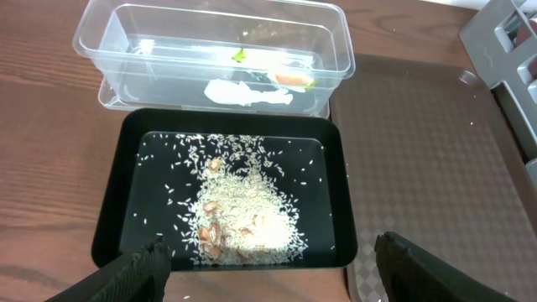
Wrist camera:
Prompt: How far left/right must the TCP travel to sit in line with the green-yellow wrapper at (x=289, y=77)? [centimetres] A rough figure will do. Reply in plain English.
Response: The sideways correction needed to align the end effector with the green-yellow wrapper at (x=289, y=77) is 2 centimetres right.

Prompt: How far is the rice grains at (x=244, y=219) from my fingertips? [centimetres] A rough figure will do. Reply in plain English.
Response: Measured at the fingertips, my distance to the rice grains at (x=244, y=219) is 23 centimetres.

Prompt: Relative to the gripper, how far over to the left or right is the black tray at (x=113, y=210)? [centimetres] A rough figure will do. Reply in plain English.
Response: The lateral move that lines the hand up with the black tray at (x=113, y=210) is 17 centimetres left.

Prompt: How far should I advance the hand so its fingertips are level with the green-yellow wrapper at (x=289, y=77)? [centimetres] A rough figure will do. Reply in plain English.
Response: Only counting the approach direction, the green-yellow wrapper at (x=289, y=77) is forward of the fingertip plane by 26 centimetres.

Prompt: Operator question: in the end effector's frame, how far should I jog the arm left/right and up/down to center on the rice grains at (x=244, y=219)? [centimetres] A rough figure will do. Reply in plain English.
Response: To line the gripper up with the rice grains at (x=244, y=219) in its own frame, it should move 3 centimetres left and 14 centimetres down.

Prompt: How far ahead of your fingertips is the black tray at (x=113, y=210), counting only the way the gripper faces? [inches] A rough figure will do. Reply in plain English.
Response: Along where the gripper points, the separation between its tips and the black tray at (x=113, y=210) is 6 inches.

